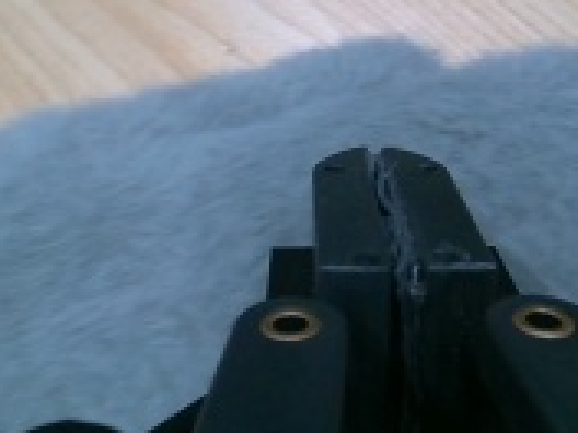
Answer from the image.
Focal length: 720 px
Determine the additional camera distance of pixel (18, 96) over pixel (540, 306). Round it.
11 cm

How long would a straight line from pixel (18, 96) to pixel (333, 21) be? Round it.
8 cm

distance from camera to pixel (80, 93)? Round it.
18 cm

